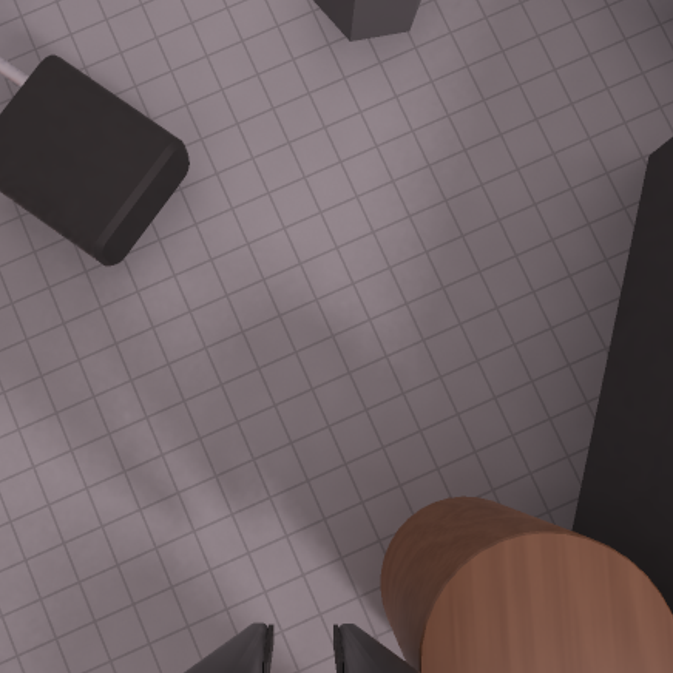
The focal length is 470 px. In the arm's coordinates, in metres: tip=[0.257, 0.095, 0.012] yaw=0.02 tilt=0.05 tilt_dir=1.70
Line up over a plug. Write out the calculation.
Plug: pixel (76, 158)
Where the gripper would land: (304, 603)
Offset right in the image ≈ -0.062 m
Offset up in the image ≈ 0.122 m
Image right, in the arm's axes = (cos(yaw), sin(yaw)) = (cos(0.02), sin(0.02)) = (1.000, 0.020)
Image up, in the arm's axes = (-sin(yaw), cos(yaw)) = (-0.020, 1.000)
Move = offset right × image right + offset up × image up = -0.062 × (1.000, 0.020) + 0.122 × (-0.020, 1.000) = (-0.064, 0.121) m
New position = tip + move = (0.257, 0.095) + (-0.064, 0.121) = (0.193, 0.216) m
Length of the move = √((-0.064)² + 0.121²) = 0.137 m
Lined up before moving (within 0.02 m)? 0.137 ≥ 0.02, so no
